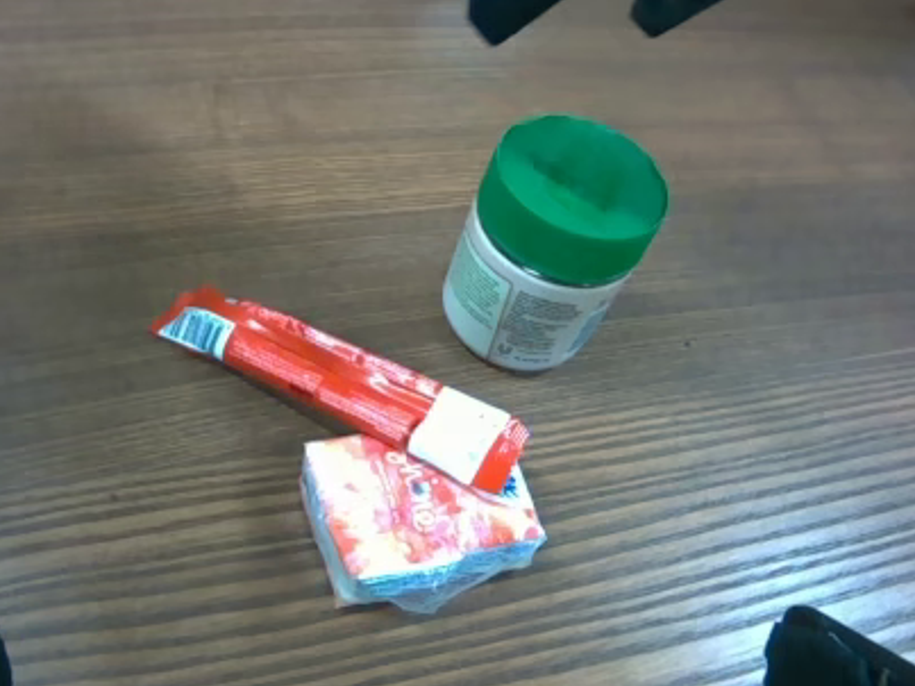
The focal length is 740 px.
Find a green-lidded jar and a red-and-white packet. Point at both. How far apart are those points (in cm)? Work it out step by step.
Green-lidded jar: pixel (573, 203), depth ≈ 25.5 cm
Red-and-white packet: pixel (425, 419), depth ≈ 25.2 cm
Offset in the image plane ≈ 9.0 cm
Depth offset = 25.5 - 25.2 = 0.3 cm
Total distance = √(offset in the image plane² + depth offset²) = √(9.0² + 0.3²) = 9.0 cm
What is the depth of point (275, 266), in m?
0.324
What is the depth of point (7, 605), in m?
0.231
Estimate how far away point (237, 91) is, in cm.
38.4
